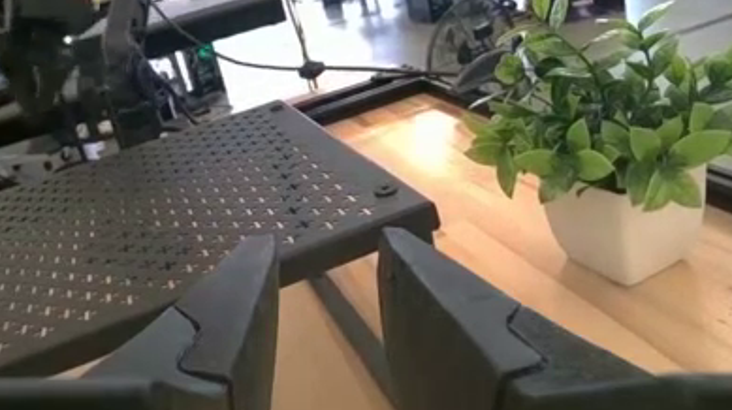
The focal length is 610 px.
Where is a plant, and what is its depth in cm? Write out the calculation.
Position in the image: (616, 119)
Edges: (499, 62), (731, 156)
Size in the image = sqrt((731 - 499)^2 + (156 - 62)^2) = 250 px
True size ≈ 13.0 cm
Distance from the camera = focal length * true size / size in the image = 610 * 13.0 / 250 = 31.7 cm
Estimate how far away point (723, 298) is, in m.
0.332
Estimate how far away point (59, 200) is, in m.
0.343
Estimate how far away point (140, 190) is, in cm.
32.4
